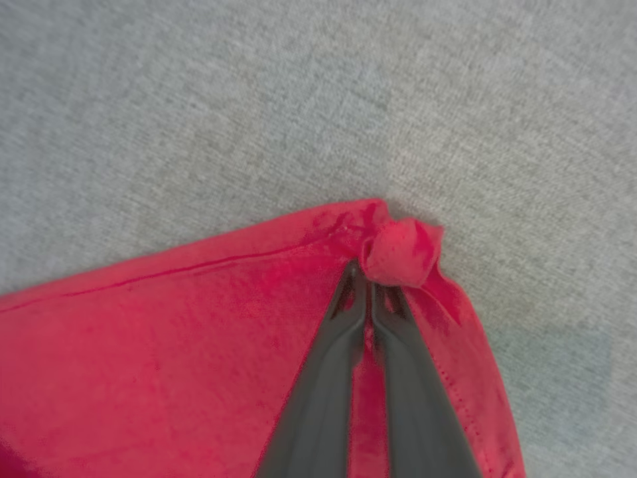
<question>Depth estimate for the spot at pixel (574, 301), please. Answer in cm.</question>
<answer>8.9 centimeters</answer>
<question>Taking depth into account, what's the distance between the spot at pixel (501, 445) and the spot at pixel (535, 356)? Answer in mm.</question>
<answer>32 millimeters</answer>
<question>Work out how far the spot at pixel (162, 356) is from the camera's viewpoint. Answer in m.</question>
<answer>0.101 meters</answer>
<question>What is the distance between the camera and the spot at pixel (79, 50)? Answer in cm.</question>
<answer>8.5 centimeters</answer>
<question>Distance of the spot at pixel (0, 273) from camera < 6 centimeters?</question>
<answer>no</answer>
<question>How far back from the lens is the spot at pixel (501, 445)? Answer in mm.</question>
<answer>99 millimeters</answer>
